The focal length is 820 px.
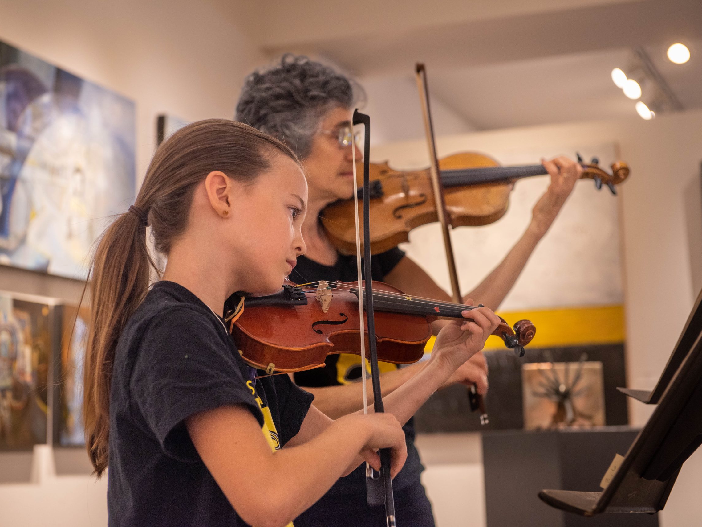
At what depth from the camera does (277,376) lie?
4.17 feet

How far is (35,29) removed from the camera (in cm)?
267

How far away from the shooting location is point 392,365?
5.53 feet

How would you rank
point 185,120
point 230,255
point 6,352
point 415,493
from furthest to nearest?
1. point 185,120
2. point 6,352
3. point 415,493
4. point 230,255

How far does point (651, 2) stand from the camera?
12.4 ft

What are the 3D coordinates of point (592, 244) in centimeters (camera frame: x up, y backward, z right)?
(10, -425, 124)

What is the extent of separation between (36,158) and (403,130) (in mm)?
3292

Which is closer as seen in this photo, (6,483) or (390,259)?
(390,259)

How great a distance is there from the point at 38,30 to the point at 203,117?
3.86 feet

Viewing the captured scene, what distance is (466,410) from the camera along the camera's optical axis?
4322 millimetres

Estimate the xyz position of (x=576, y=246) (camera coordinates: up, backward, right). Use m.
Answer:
(0.09, -4.28, 1.17)

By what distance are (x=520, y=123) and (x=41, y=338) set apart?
488 centimetres

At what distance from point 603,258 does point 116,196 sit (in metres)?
2.49

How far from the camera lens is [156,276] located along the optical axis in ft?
4.14

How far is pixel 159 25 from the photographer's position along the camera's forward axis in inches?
135

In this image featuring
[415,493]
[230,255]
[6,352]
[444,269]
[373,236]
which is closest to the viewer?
[230,255]

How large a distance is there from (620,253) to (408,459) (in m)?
2.99

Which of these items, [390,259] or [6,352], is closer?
[390,259]

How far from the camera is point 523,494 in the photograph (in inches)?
123

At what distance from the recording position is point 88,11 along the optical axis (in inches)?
117

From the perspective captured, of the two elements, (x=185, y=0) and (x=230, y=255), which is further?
(x=185, y=0)

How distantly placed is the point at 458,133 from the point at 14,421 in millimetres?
4597

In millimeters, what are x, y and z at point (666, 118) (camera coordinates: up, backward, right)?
(730, -4186, 1593)
